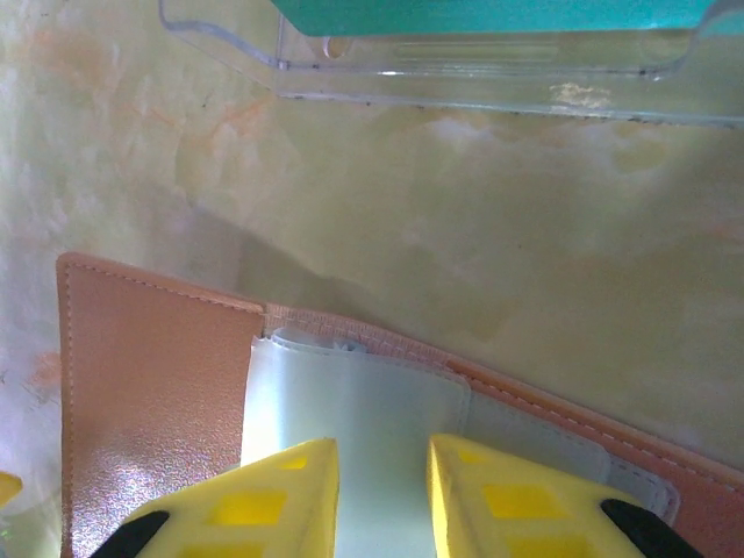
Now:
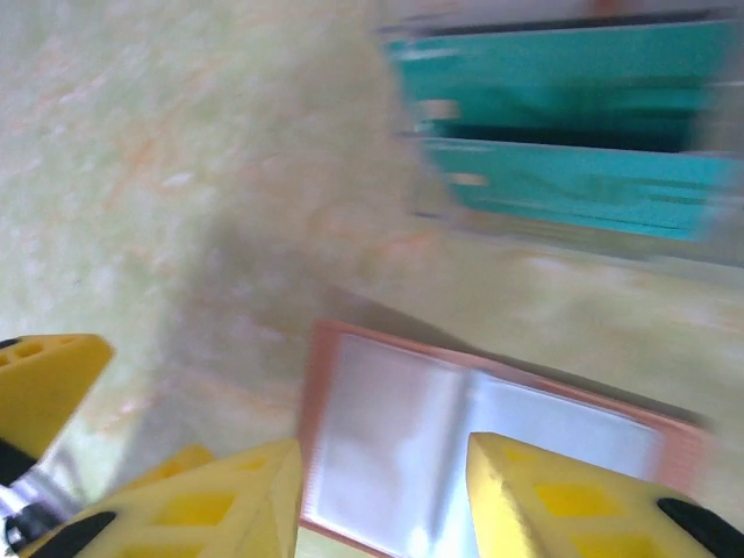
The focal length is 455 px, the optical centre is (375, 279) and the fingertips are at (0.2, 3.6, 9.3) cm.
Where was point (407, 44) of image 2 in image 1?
out of view
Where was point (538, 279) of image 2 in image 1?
[444, 164]
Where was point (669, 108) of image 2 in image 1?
out of view
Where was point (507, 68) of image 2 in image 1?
out of view
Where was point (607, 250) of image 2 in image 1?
[583, 79]
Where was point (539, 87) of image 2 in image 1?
out of view
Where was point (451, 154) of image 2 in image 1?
out of view
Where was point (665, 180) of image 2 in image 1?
out of view
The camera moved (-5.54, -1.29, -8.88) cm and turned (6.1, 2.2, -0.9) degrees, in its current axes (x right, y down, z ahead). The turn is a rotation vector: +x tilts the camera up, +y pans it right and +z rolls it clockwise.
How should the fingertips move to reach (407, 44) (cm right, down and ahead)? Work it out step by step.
Match in image 1: out of view, so can't triangulate
Depth by eye ≈ 13.1 cm
Right of the camera = (x − centre x) × depth / focal length = (407 − 375) × 13.1 / 455 = 0.9 cm
Down from the camera = (y − centre y) × depth / focal length = (44 − 279) × 13.1 / 455 = -6.8 cm
From the fingertips = (right, down, depth) − fingertips = (0.9, -6.8, 13.1) − (0.2, 3.6, 9.3) = (0.7, -10.4, 3.8) cm
Between the fingers? no
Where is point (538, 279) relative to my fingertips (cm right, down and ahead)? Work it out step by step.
Match in image 1: (444, 164)
Lens distortion: small
With the camera's turn undone = (444, 164) rotated by (-6.1, -2.2, 0.9) degrees = (426, 216)
Shift in x = 426 − 538 = -112 px
Pixels from centre = 426 − 375 = 51 px
Depth = (focal length × move right − pixels from centre × move ahead) / shift = (455 × (-5.54) − 51 × (-8.88)) / (-112) = (-2520.7 − (-452.88)) / (-112) = -2067.82 / (-112) = 18.5 cm
Right of the camera = (x − centre x) × depth / focal length = (538 − 375) × 18.5 / 455 = 6.6 cm
Down from the camera = (y − centre y) × depth / focal length = (279 − 279) × 18.5 / 455 = 0.0 cm
From the fingertips = (right, down, depth) − fingertips = (6.6, 0.0, 18.5) − (0.2, 3.6, 9.3) = (6.4, -3.6, 9.2) cm
Between the fingers? no
